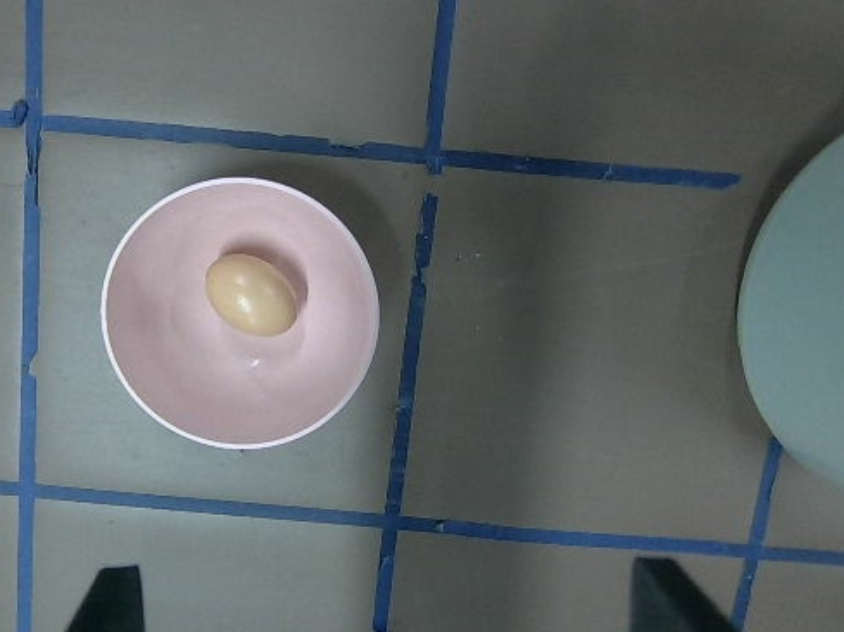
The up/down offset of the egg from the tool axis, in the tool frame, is 0.9 in up.
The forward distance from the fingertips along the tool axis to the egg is 11.9 in.
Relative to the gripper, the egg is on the left.
